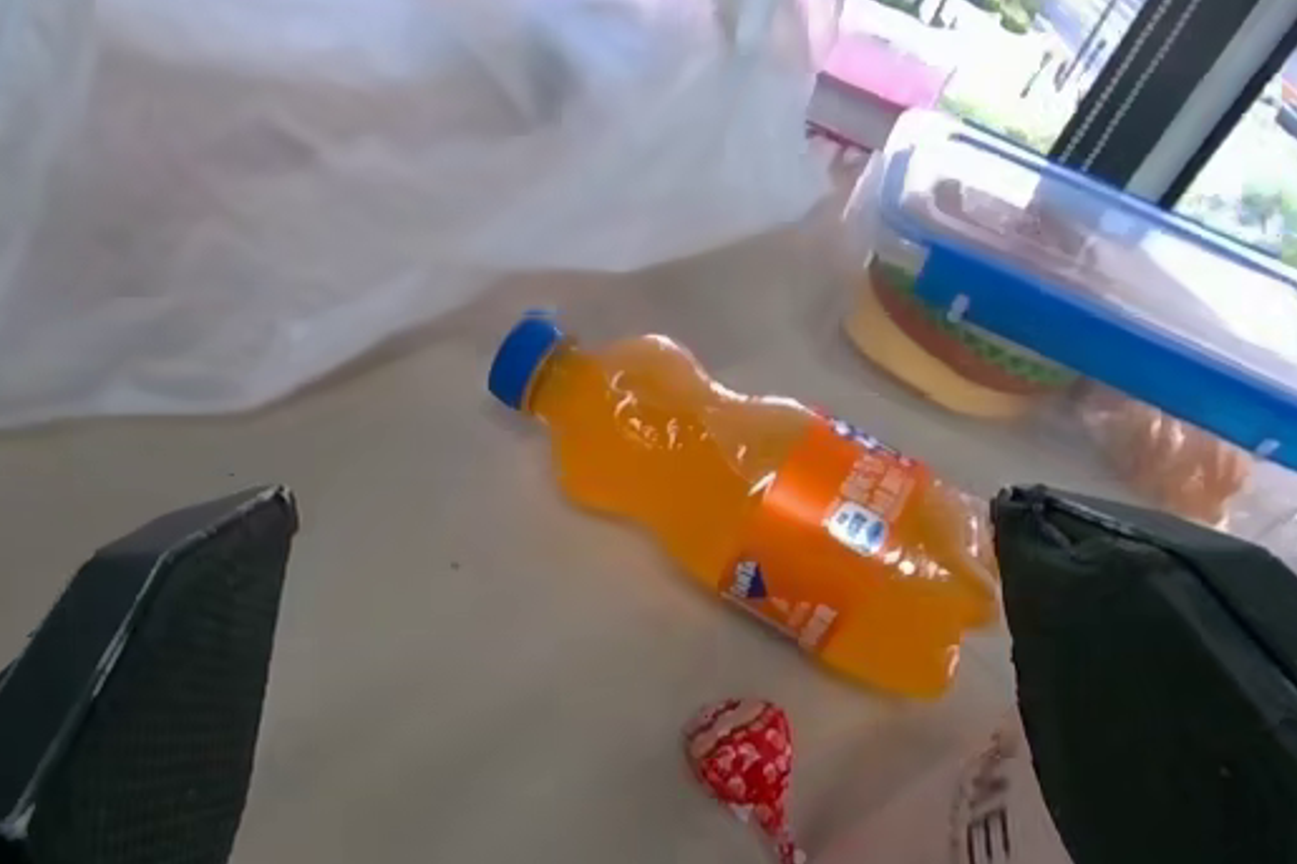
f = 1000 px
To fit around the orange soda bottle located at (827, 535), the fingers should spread 2.1 inches.
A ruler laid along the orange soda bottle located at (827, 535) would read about 5.7 inches.
